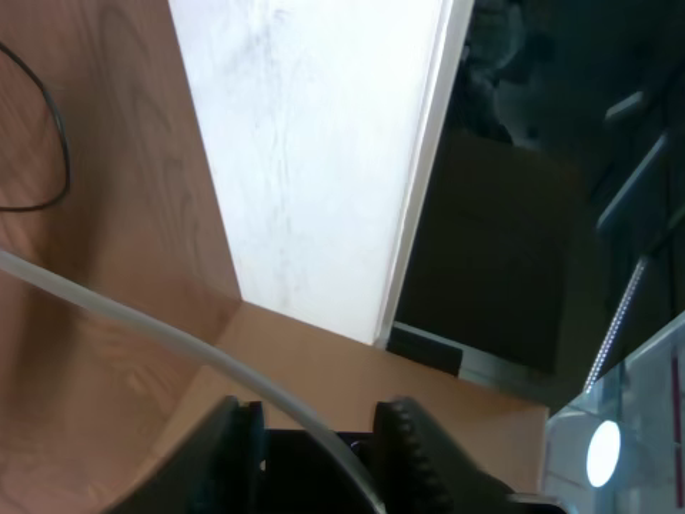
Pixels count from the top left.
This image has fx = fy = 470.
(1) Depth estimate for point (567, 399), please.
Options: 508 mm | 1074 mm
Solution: 1074 mm
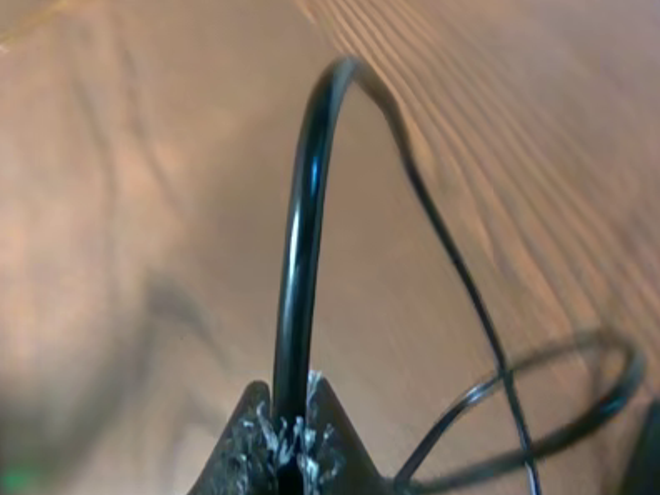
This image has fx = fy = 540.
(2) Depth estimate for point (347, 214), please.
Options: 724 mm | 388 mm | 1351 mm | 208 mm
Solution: 388 mm
